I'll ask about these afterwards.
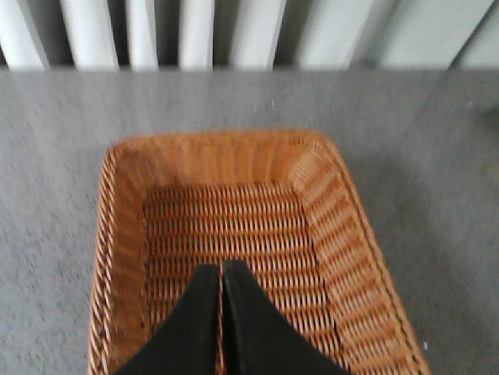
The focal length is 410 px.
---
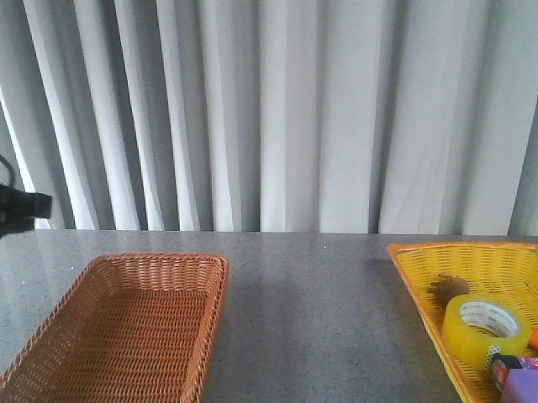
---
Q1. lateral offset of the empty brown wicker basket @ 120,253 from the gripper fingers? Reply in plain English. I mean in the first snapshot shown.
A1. I'd say 9.3 centimetres to the left.

